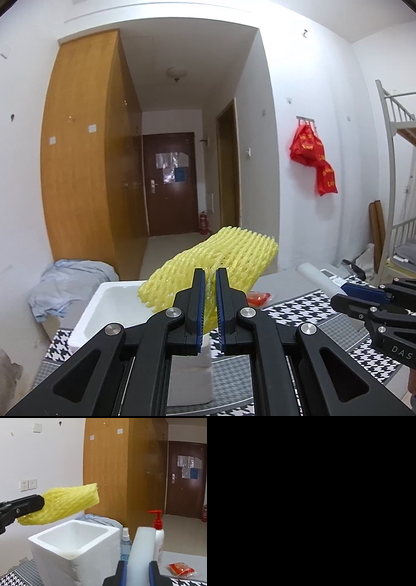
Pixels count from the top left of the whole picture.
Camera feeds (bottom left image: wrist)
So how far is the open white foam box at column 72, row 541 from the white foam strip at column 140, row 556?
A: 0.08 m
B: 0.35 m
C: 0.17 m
B
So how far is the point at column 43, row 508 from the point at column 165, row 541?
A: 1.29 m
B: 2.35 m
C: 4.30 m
B
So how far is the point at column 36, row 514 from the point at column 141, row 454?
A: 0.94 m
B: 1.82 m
B
